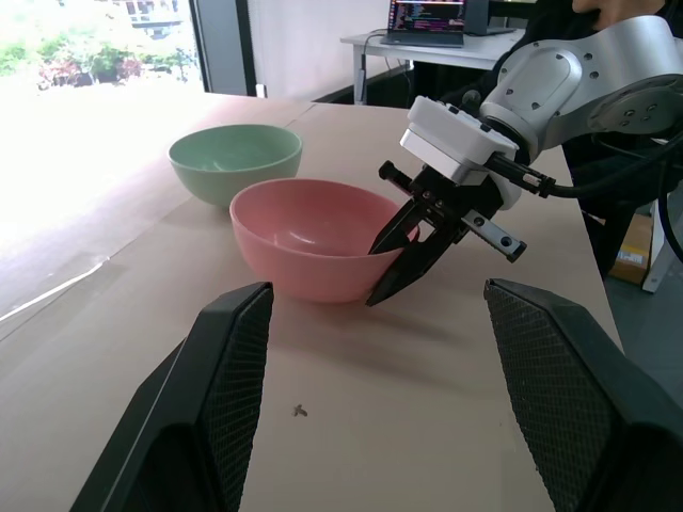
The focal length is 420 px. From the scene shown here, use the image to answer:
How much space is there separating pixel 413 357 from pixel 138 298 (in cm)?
20.9

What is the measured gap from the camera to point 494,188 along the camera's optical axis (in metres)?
0.253

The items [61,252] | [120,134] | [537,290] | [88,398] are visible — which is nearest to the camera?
[537,290]

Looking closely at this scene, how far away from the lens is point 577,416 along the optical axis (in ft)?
0.213

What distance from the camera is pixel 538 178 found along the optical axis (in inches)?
8.28

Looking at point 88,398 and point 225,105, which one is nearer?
point 88,398

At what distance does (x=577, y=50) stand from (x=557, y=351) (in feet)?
0.855

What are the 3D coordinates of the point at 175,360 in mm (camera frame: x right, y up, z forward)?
(-27, -16, 67)

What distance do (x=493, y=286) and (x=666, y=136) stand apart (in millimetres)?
273

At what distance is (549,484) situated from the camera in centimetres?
7.3

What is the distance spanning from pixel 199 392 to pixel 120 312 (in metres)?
0.281

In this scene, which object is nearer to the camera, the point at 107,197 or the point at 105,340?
the point at 105,340

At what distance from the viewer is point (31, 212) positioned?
1.446ft

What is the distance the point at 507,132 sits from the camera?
0.258m

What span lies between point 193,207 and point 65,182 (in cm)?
19.2

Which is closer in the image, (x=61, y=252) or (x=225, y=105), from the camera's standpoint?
(x=61, y=252)

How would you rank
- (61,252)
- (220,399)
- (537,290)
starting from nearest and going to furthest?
1. (220,399)
2. (537,290)
3. (61,252)

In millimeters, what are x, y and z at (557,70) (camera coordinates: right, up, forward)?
(132, 115, 255)

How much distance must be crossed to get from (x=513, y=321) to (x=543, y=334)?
0.047ft

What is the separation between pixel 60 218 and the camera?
429mm

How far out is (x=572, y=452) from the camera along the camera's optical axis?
0.218 feet

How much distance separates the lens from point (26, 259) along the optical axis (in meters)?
0.368

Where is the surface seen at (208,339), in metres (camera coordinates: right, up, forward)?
(-0.023, -0.014, 0.071)
